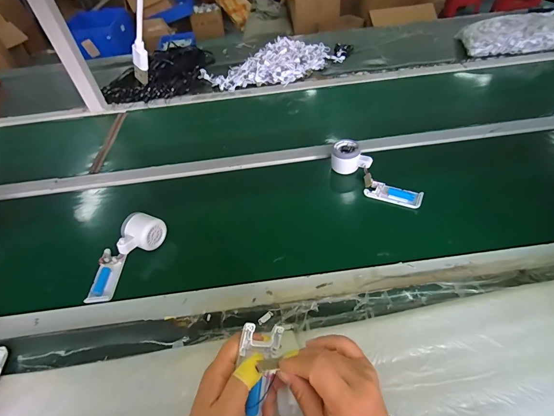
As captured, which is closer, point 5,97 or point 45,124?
point 45,124

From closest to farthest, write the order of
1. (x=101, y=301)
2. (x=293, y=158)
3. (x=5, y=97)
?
(x=101, y=301) → (x=293, y=158) → (x=5, y=97)

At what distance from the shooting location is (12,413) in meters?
0.398

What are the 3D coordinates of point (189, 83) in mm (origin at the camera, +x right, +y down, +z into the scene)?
(-280, -398, 1024)

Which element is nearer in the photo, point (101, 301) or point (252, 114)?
point (101, 301)

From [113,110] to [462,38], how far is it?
44.64 inches

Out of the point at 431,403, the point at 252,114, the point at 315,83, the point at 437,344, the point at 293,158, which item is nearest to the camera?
the point at 431,403

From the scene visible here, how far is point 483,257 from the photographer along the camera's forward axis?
1.607ft

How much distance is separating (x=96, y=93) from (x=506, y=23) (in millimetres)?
1261

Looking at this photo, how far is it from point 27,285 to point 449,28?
1.489 meters

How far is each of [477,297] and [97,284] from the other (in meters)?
0.584

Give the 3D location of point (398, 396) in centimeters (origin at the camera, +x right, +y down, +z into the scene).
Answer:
(14.6, 22.6, 37.3)

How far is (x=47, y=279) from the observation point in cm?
64.7

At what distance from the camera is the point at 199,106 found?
3.046 ft

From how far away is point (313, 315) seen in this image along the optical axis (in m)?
0.456

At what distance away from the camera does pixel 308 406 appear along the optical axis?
275 millimetres

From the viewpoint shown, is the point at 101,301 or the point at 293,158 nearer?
the point at 101,301

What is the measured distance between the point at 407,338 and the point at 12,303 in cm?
71.1

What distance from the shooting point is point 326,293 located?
1.564 ft

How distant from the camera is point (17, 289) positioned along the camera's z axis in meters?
0.629

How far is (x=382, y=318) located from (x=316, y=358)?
0.695 ft

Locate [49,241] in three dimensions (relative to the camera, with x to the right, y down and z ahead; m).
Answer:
(-0.483, 0.072, 0.679)

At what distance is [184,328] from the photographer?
0.457m
